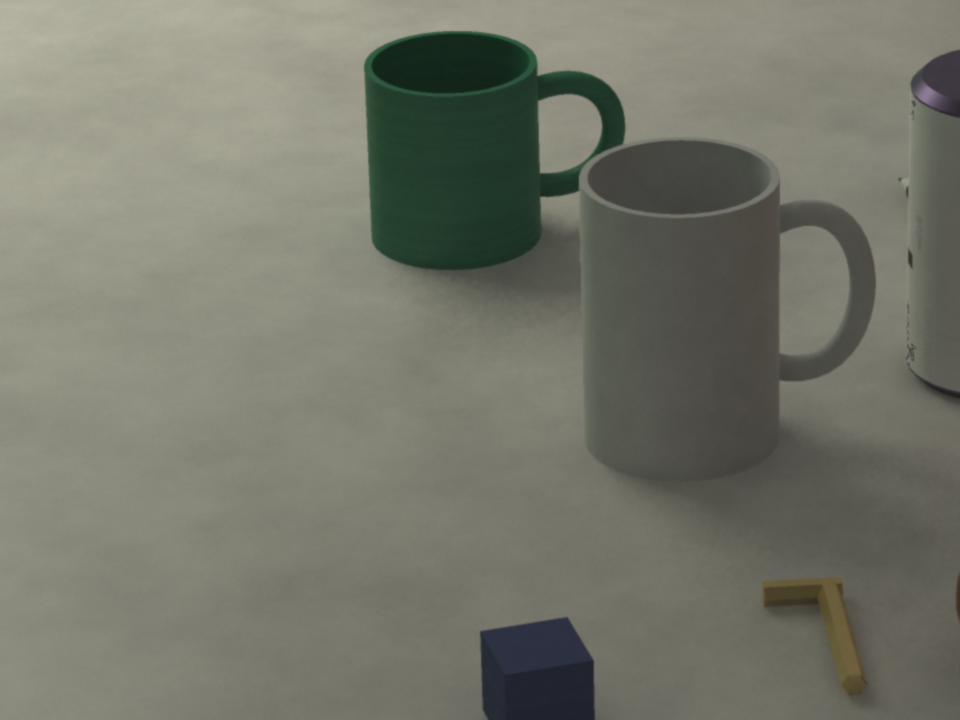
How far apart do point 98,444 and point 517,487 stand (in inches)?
6.43

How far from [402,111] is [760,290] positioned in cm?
22.5

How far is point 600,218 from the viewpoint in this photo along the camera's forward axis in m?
1.56

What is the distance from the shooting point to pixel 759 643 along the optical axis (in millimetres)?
1479

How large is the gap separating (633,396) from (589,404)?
28 millimetres

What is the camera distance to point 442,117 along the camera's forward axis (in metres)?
1.73

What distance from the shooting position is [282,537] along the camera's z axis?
5.109 feet

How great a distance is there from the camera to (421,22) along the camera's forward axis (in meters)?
2.00

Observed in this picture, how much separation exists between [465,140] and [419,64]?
0.220 feet

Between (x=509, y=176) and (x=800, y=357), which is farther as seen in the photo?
(x=509, y=176)

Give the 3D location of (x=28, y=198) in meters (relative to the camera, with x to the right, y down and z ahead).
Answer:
(-0.192, -0.069, 1.835)

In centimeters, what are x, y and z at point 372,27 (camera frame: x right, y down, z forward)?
(-5.0, -15.4, 200.0)

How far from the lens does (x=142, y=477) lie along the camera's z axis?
5.257ft

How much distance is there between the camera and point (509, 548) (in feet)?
5.07

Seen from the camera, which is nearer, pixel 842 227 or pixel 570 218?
pixel 842 227

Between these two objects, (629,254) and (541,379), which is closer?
(629,254)

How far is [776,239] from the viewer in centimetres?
157.2
